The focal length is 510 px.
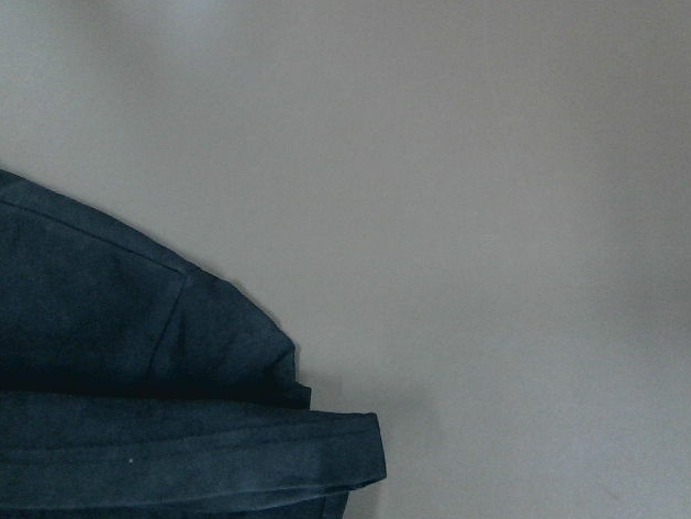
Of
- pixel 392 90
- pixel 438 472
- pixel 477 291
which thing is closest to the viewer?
pixel 438 472

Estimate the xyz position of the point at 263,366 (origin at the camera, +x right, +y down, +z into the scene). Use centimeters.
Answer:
(-4.0, 5.2, 24.5)

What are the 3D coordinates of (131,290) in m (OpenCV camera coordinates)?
(-0.105, 0.015, 0.248)

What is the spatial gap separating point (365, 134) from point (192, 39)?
0.116m

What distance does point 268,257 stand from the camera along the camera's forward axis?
260 mm

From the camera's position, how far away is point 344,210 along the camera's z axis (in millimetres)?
269

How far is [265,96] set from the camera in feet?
0.935

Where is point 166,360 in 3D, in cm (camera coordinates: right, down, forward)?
(-8.6, 4.8, 24.3)

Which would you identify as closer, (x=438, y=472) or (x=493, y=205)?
(x=438, y=472)

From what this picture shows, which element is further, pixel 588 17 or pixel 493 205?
pixel 588 17

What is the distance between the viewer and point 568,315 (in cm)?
25.8

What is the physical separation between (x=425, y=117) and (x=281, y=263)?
11.6 centimetres

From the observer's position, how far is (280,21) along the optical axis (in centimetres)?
29.9

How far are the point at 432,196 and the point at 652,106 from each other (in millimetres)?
145

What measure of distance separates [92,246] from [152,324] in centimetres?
5.0

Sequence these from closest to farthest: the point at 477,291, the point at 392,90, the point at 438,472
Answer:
the point at 438,472, the point at 477,291, the point at 392,90

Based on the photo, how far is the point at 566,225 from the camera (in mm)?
271

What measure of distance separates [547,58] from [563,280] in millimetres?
135

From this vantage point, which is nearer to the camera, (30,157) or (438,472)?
(438,472)

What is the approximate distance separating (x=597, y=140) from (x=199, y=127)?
222 mm

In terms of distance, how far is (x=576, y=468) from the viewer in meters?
0.239

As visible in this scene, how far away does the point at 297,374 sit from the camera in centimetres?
24.6

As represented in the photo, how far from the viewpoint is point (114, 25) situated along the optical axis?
0.293 metres
